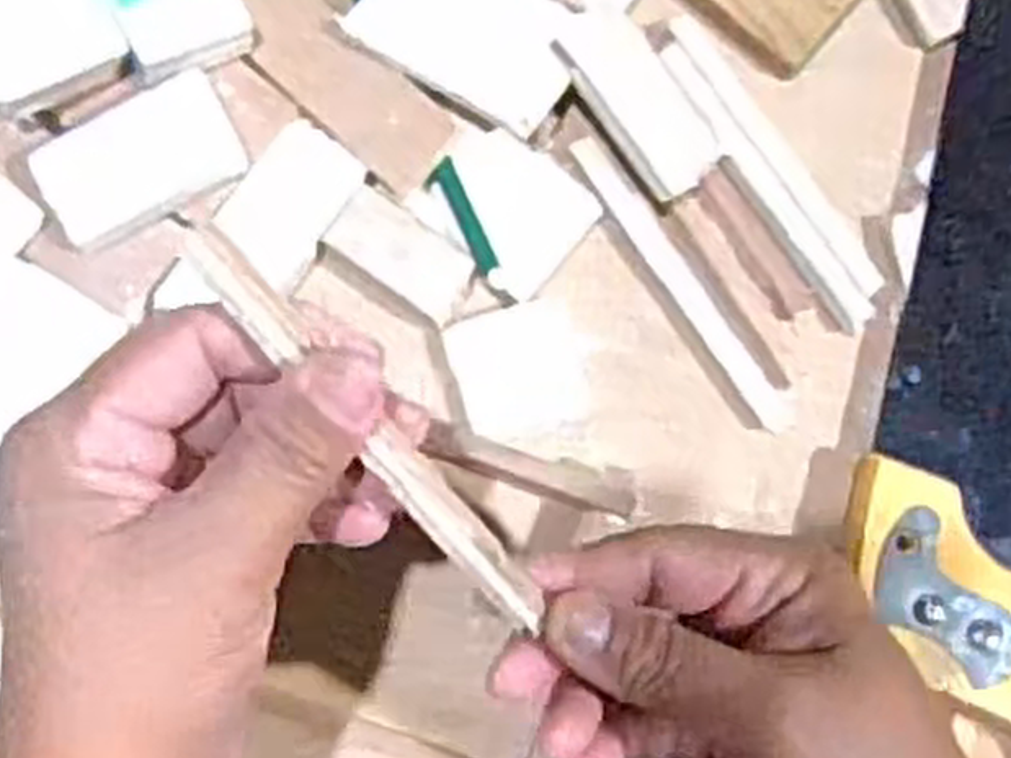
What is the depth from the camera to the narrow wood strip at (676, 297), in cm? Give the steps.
Edge pixels: (570, 138), (784, 431)
Actual size across the view ≈ 12.7 cm
Size in the image = √((784 − 570)² + (431 − 138)²) = 363 px
Focal length ≈ 1320 px
Depth = focal length × actual size / size in the image = 1320 × 12.7 / 363 = 46.2 cm
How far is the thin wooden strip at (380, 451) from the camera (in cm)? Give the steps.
Edge pixels: (186, 224), (540, 631)
Actual size across the view ≈ 12.0 cm
Size in the image = √((540 − 186)² + (631 − 224)²) = 539 px
Depth = focal length × actual size / size in the image = 1320 × 12.0 / 539 = 29.4 cm
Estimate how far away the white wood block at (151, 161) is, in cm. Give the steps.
Edge pixels: (48, 212), (229, 116)
Actual size across the view ≈ 6.8 cm
Size in the image = √((229 − 48)² + (212 − 116)²) = 205 px
Depth = focal length × actual size / size in the image = 1320 × 6.8 / 205 = 43.8 cm
